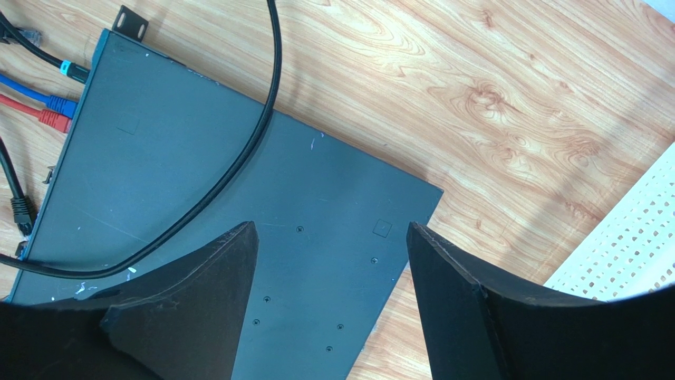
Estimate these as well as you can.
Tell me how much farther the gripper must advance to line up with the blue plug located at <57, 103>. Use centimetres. That'd be 14.1 cm.
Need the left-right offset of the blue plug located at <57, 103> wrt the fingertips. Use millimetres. 220 mm left, more or less.
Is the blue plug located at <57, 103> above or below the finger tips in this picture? The blue plug located at <57, 103> appears above the finger tips in the picture.
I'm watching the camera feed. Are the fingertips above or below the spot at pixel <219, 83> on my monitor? In the camera image, the fingertips are below the spot at pixel <219, 83>.
